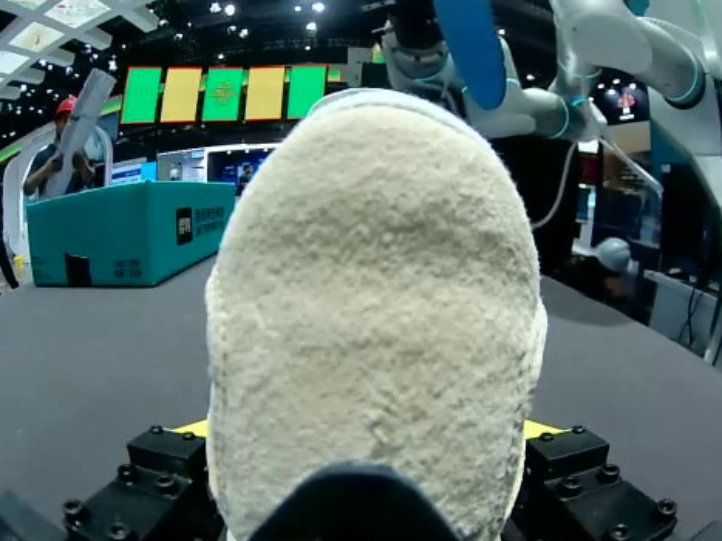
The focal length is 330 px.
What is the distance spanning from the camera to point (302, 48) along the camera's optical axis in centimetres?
453.6

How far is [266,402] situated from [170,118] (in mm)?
5987

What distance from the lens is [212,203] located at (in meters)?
0.561

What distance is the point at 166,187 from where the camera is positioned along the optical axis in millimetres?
390

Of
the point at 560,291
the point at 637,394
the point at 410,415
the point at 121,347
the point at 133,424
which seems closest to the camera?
the point at 410,415

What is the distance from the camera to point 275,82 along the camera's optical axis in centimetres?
471.0

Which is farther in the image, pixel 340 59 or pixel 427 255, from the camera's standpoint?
pixel 340 59

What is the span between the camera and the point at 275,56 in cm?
453.4

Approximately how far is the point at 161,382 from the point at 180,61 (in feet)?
20.503

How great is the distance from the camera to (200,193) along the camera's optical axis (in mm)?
504

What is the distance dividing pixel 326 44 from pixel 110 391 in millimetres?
5889

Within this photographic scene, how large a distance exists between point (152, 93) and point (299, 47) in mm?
2616

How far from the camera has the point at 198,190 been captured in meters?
0.497

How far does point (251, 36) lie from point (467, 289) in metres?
6.240

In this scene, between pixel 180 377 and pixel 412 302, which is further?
pixel 180 377

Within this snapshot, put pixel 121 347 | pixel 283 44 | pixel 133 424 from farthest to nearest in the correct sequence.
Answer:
pixel 283 44 → pixel 121 347 → pixel 133 424

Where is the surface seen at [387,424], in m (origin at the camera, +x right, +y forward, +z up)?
(0.004, 0.047, -0.024)

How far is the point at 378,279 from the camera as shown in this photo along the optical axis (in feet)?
0.169

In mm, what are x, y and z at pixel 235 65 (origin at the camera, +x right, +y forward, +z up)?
(-2156, 4471, 3499)

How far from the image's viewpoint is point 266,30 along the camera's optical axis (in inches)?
171.54

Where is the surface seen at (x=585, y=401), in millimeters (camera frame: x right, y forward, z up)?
(140, 157, -79)

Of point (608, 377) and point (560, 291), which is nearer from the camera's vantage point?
point (608, 377)
